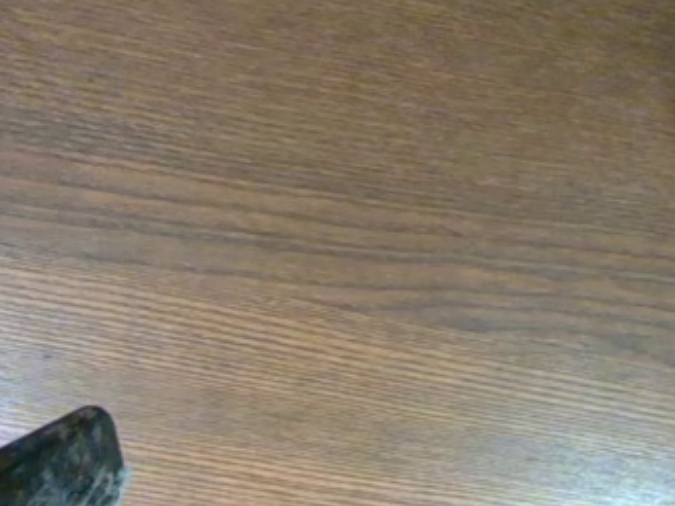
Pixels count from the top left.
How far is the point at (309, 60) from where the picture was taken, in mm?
207 mm
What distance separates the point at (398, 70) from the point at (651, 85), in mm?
82 mm
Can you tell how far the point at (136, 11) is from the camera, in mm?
208 mm
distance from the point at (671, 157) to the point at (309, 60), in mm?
120 mm
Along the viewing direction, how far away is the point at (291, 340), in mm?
222 mm
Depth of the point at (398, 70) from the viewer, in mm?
205 mm
